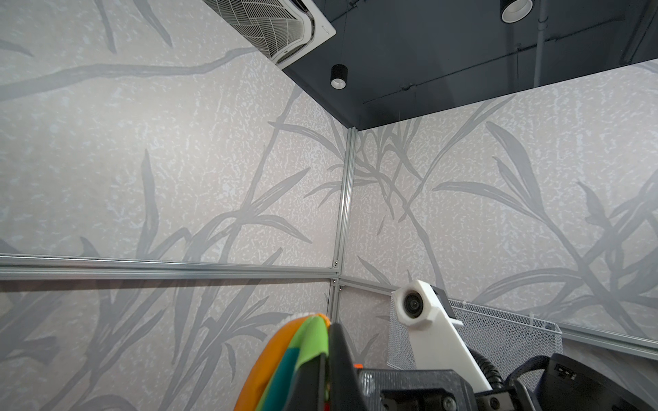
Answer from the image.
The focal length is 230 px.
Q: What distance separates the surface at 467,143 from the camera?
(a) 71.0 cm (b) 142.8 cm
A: a
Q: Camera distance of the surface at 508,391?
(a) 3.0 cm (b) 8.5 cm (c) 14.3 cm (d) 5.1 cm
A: c
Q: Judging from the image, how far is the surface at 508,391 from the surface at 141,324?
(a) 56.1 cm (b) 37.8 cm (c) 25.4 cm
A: a
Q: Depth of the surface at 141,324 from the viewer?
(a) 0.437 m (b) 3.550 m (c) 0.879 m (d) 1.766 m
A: a
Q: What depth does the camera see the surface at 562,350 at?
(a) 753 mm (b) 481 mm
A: b
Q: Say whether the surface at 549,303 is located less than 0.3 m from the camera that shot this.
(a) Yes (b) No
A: b
